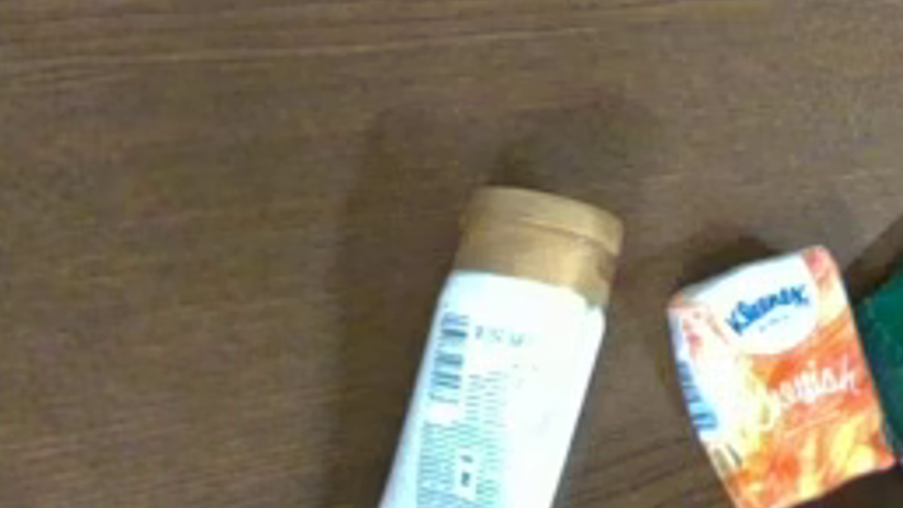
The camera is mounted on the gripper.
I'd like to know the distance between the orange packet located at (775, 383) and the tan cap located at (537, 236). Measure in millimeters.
That's roughly 90 mm.
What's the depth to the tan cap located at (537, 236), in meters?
About 0.322 m from the camera.
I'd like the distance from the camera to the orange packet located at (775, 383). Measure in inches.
The depth is 13.9 in.
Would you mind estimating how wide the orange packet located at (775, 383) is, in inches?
I'd put it at 2.2 in.
